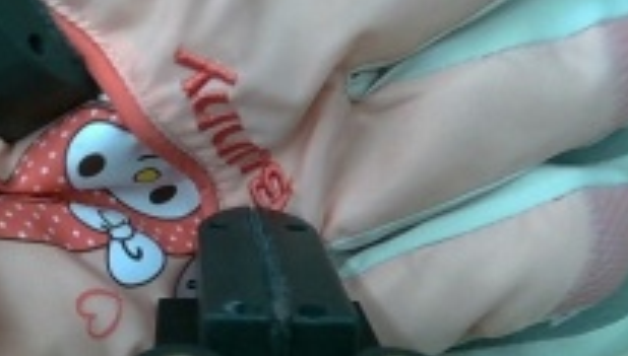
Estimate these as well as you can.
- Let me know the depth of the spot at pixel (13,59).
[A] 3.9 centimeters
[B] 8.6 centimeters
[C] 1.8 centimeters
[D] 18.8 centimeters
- B
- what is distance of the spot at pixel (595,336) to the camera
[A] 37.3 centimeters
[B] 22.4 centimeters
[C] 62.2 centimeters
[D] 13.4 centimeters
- D
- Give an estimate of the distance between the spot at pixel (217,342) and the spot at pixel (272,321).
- 0.7 centimeters.
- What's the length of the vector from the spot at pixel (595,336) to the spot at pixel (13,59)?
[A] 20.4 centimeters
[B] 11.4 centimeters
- B
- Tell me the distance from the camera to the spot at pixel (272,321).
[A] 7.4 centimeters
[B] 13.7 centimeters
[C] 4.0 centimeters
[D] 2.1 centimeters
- A
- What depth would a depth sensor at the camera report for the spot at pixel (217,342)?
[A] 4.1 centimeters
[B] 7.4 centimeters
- B
